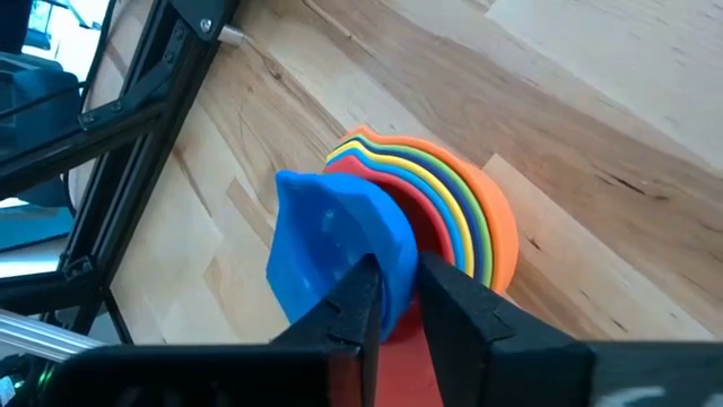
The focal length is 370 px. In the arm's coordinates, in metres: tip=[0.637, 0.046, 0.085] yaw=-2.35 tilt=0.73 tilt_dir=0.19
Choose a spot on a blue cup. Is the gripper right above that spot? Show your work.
Blue cup: at (333, 244)
Where the gripper would land: (403, 266)
Gap right in the picture ~ -0.028 m
Gap up in the picture ~ 0.005 m
Picture right, in the arm's axes = (cos(yaw), sin(yaw)) = (cos(-2.35), sin(-2.35)) = (-0.703, -0.711)
Picture up, in the arm's axes = (-sin(yaw), cos(yaw)) = (0.711, -0.703)
Move = gap right * picture right + gap up * picture up = -0.028 * (-0.703, -0.711) + 0.005 * (0.711, -0.703) = (0.023, 0.016) m
Goal = tip + move = (0.637, 0.046) + (0.023, 0.016) = (0.660, 0.062) m
Distance to move = sqrt(0.023**2 + 0.016**2) = 0.028 m
Lined up (within 0.02 m)? 0.028 >= 0.02, so no
